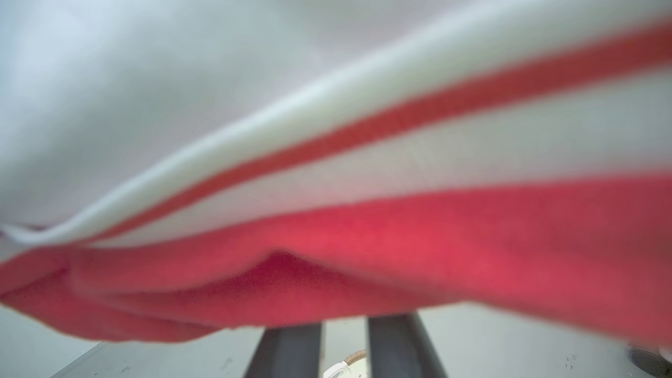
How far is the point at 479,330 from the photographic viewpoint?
1.813ft

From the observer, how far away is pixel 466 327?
22.07 inches

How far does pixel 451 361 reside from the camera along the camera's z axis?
50.4 centimetres

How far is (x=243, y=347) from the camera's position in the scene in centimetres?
60.3

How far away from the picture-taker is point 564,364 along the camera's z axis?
0.469m

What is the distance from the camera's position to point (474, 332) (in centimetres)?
55.0

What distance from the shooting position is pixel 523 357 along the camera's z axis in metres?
0.493
